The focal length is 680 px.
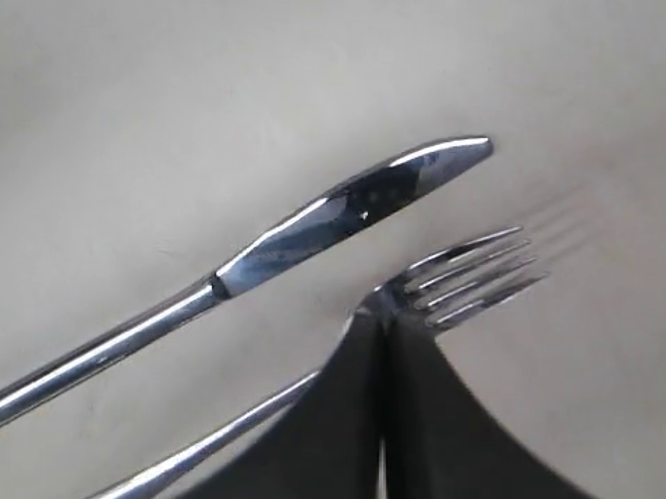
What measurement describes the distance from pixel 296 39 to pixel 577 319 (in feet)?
0.435

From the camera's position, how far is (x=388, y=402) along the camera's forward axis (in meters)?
0.098

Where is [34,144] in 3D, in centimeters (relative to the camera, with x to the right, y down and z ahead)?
(-9.7, -3.5, 22.8)

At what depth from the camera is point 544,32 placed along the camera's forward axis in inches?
8.51

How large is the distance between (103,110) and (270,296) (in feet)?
0.268

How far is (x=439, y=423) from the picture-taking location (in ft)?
0.270

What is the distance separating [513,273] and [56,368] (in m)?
0.156

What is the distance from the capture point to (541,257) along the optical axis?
229mm

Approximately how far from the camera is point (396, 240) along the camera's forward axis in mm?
230

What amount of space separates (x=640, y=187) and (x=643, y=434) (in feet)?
0.277

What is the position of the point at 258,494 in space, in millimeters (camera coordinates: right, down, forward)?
(-7, 22, 66)

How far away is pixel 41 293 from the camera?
236 millimetres

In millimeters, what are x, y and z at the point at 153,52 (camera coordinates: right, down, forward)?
(-58, -64, 222)

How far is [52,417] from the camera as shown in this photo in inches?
9.57

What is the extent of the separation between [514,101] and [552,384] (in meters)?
0.097

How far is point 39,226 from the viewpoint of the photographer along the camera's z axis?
0.233 metres

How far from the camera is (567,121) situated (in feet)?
0.725

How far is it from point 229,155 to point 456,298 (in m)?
0.090
